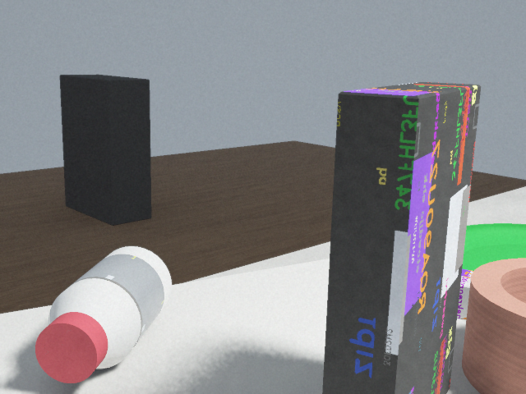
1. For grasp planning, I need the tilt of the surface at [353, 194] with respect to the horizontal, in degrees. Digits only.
90
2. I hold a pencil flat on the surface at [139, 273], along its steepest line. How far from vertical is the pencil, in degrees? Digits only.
52
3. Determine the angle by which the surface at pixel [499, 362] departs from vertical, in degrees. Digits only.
0
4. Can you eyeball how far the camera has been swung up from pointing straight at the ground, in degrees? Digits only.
77
